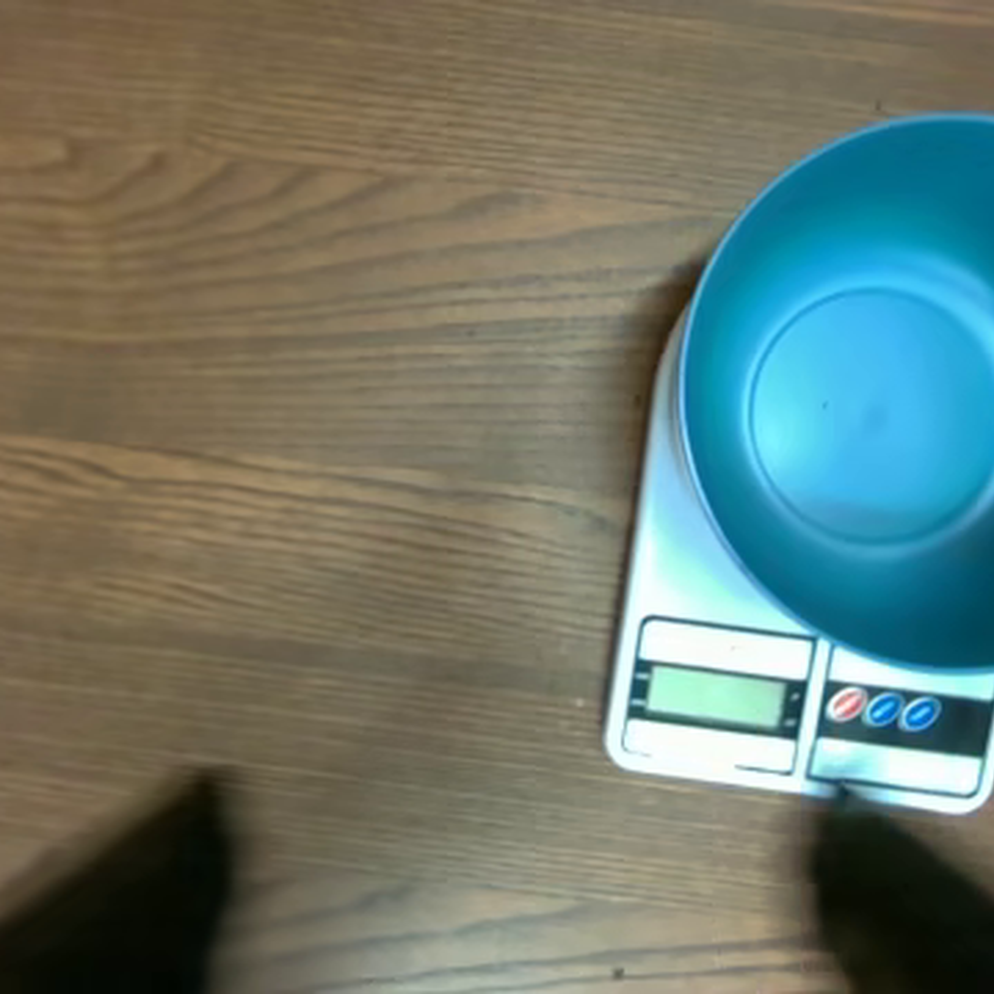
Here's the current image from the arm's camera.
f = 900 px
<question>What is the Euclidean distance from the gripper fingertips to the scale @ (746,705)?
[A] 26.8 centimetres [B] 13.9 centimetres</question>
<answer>[A] 26.8 centimetres</answer>
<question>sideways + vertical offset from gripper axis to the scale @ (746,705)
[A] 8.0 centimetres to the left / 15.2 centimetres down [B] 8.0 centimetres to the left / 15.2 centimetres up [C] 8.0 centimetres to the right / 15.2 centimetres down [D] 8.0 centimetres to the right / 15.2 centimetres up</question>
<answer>[C] 8.0 centimetres to the right / 15.2 centimetres down</answer>
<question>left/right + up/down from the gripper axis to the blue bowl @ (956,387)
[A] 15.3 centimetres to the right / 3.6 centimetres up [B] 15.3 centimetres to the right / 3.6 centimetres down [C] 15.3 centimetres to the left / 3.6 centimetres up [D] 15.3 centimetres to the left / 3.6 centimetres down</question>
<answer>[B] 15.3 centimetres to the right / 3.6 centimetres down</answer>
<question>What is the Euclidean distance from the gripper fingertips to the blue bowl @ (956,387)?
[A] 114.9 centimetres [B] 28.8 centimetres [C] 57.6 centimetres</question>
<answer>[B] 28.8 centimetres</answer>
